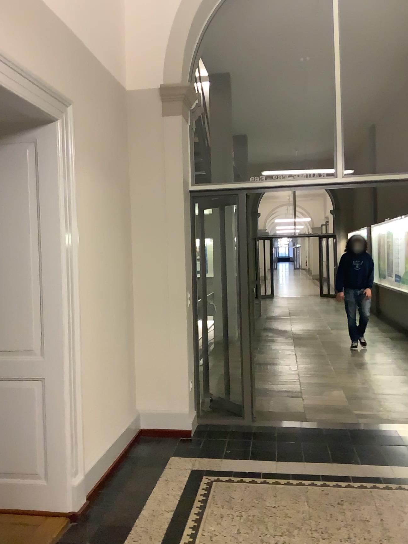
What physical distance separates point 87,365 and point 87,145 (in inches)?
58.0

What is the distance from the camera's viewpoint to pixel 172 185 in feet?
14.1

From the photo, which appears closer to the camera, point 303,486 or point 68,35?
point 68,35

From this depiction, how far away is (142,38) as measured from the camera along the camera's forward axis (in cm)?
433

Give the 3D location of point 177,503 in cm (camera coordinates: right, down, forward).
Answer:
(-16, 143, 317)

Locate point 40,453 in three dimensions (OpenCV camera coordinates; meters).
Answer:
(-0.97, 1.08, 3.01)

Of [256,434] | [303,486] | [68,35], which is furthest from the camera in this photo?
[256,434]

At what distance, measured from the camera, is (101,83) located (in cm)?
375

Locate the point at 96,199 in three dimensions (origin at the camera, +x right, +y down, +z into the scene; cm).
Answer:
(-76, -51, 354)

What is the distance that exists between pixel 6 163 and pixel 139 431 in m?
2.58

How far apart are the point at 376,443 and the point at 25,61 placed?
366 centimetres

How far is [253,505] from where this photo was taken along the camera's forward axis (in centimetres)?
313

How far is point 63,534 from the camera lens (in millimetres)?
2837

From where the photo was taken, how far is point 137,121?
4.38 meters

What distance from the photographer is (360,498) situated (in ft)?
10.5

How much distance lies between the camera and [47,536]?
2810mm

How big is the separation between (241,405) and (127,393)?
1.09 metres

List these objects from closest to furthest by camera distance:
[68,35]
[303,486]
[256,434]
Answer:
1. [68,35]
2. [303,486]
3. [256,434]

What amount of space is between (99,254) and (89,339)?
609 mm

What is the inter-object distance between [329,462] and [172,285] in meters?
1.84

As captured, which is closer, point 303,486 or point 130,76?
point 303,486

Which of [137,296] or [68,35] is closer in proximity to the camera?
[68,35]

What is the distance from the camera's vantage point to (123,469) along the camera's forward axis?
370 centimetres
